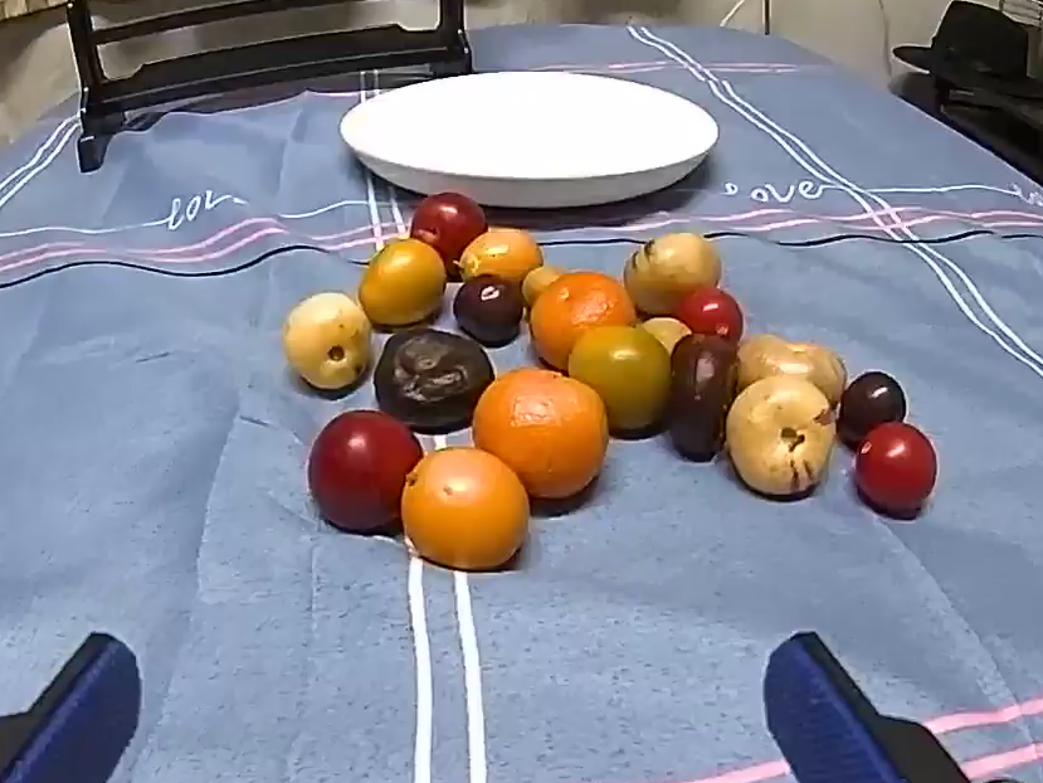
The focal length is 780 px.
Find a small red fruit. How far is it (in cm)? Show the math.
Location: (360, 456)
Edge pixels: (339, 526), (380, 411)
Size in the image = sqrt((380 - 339)^2 + (526 - 411)^2) = 122 px
Actual size ≈ 3.9 cm
Depth = focal length * actual size / size in the image = 780 * 3.9 / 122 = 24.9 cm
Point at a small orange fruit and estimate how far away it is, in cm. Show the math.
Location: (576, 302)
Edge pixels: (533, 340), (621, 285)
Size in the image = sqrt((621 - 533)^2 + (340 - 285)^2) = 104 px
Actual size ≈ 4.3 cm
Depth = focal length * actual size / size in the image = 780 * 4.3 / 104 = 32.2 cm
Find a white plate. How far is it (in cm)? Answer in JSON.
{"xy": [500, 139], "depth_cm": 54.2}
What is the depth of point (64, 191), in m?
0.528
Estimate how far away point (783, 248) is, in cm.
39.6
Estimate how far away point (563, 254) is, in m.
0.402
